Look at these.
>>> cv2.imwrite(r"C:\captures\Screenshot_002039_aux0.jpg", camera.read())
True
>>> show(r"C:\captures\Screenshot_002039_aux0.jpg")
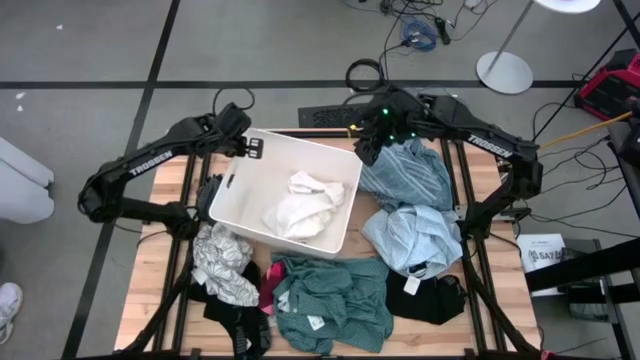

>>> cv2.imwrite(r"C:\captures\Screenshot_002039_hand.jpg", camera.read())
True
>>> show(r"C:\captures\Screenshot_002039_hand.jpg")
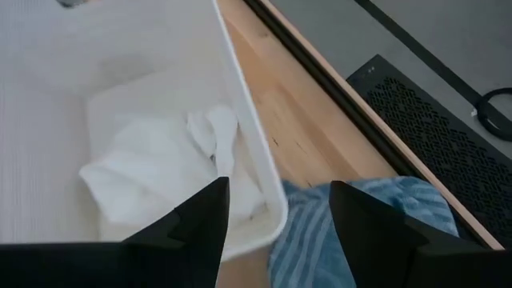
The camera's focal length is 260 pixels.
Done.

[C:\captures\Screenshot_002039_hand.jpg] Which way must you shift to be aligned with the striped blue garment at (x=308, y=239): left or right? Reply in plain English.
Right, judging by the image.

